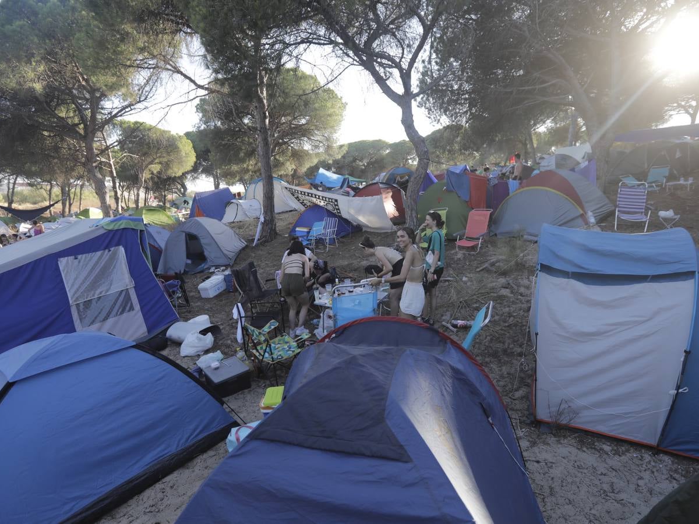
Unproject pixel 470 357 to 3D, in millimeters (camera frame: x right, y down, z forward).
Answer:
(1020, 806, 3139)

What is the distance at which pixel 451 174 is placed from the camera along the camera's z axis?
917 centimetres

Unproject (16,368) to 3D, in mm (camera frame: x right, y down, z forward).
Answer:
(-2627, 842, 2894)

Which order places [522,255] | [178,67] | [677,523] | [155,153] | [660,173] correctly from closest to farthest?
[677,523]
[522,255]
[178,67]
[660,173]
[155,153]

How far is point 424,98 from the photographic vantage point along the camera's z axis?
13.0 m

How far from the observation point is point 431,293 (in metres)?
5.27

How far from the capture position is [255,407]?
13.4ft

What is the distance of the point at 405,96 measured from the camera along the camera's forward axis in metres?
7.93

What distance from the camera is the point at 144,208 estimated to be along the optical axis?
16.5 m

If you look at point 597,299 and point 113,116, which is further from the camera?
point 113,116

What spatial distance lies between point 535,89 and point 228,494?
14.1 meters

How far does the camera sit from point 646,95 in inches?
508

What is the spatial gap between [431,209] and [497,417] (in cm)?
745

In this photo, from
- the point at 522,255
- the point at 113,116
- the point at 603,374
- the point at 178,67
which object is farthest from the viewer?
the point at 113,116

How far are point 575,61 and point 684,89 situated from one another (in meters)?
6.57

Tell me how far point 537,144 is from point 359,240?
34.3 metres

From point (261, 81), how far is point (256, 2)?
2080 millimetres

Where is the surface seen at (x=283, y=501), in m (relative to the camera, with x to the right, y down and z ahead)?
(-0.31, 1.11, 1.71)

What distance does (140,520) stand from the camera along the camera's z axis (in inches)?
110

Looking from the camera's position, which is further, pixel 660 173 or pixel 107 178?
pixel 107 178

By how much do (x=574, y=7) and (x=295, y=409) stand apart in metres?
12.1

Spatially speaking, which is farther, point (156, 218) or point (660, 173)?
point (156, 218)

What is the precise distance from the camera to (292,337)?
17.5 ft
